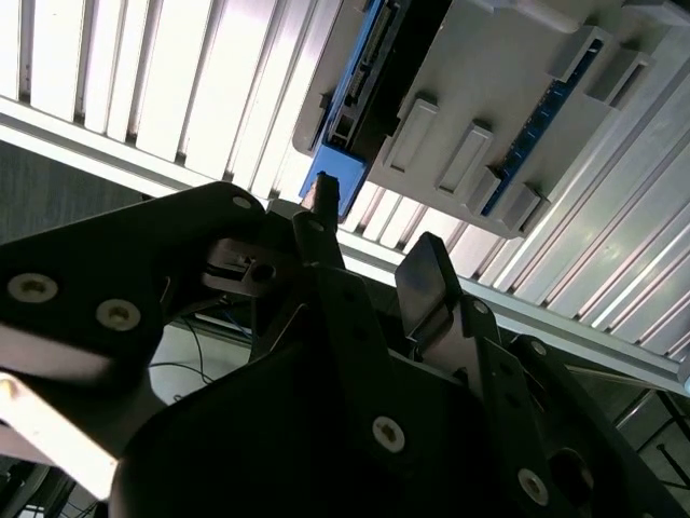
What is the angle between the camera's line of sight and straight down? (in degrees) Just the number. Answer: 33
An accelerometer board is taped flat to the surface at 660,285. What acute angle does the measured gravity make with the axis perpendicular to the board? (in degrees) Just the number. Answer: 0
